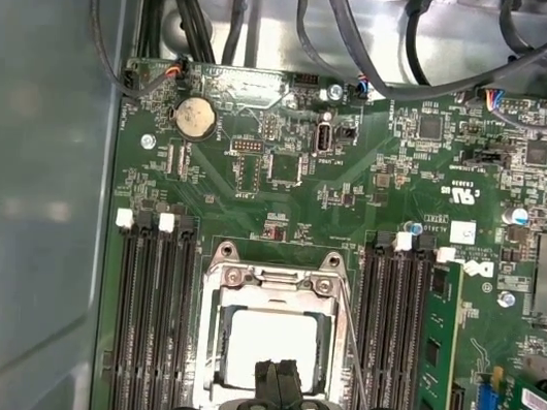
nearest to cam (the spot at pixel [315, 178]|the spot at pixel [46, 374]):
The spot at pixel [46, 374]
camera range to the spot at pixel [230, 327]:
20.6 centimeters
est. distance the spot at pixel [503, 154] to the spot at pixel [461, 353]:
10.5 centimeters
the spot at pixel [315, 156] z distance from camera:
21.5 centimeters
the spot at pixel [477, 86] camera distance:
21.3 centimeters
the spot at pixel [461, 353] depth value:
21.8 centimeters
